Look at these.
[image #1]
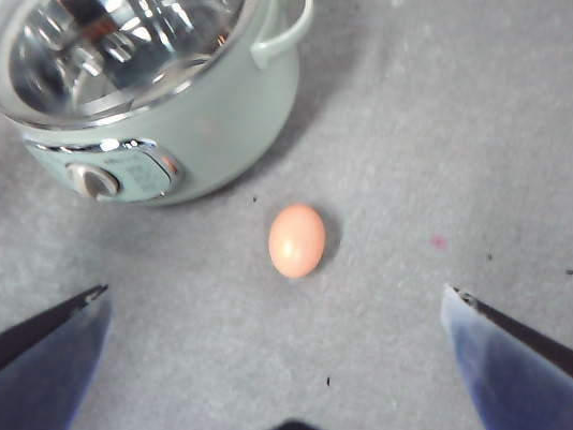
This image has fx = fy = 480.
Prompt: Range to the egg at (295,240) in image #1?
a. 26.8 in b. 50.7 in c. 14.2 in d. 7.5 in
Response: c

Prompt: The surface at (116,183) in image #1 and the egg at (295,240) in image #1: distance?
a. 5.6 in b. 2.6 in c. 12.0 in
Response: a

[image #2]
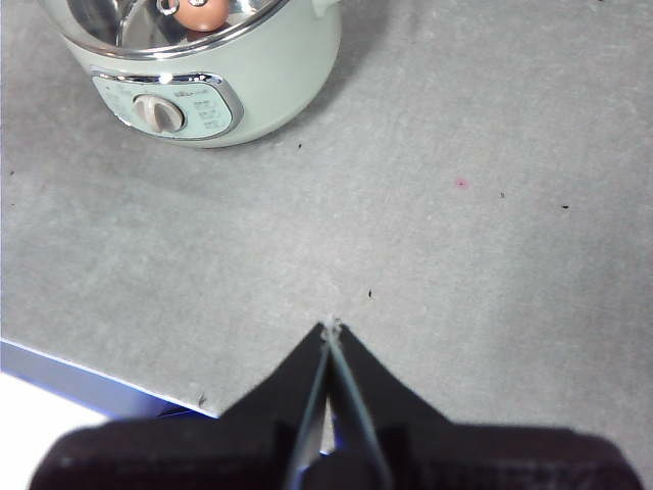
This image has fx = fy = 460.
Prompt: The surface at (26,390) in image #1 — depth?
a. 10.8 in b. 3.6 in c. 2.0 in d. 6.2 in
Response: b

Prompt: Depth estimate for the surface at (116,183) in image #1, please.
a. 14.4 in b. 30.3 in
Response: a

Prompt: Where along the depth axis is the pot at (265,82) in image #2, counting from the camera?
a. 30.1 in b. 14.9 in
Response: b

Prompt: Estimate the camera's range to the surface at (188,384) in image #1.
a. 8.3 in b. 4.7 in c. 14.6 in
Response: c

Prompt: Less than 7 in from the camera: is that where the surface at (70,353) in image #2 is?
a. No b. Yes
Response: a

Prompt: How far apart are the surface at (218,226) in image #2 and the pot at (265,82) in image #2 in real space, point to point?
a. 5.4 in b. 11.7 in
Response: a

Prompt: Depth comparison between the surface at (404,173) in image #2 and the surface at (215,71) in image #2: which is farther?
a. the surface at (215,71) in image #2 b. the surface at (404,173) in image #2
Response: b

